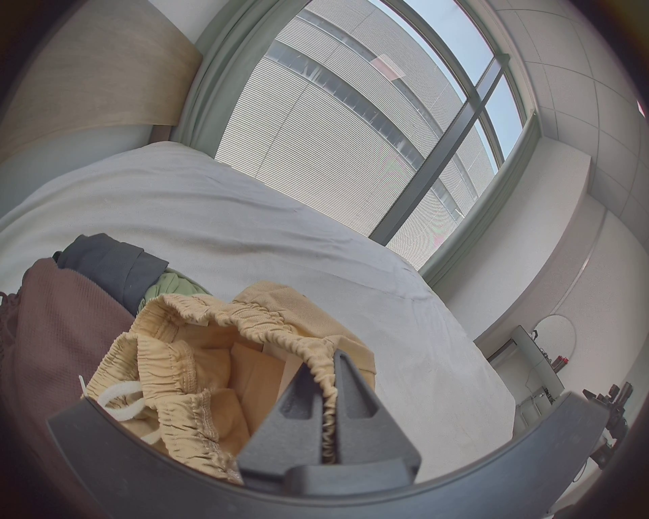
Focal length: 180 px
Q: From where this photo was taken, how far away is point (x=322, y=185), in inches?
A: 45.3 in
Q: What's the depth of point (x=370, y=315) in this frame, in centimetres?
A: 44.1 cm
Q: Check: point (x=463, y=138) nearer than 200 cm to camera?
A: yes
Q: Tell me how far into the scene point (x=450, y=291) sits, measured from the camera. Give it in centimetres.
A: 178.3 cm
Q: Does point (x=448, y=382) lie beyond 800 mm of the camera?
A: no
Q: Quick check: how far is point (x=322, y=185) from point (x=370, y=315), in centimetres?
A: 97.6 cm
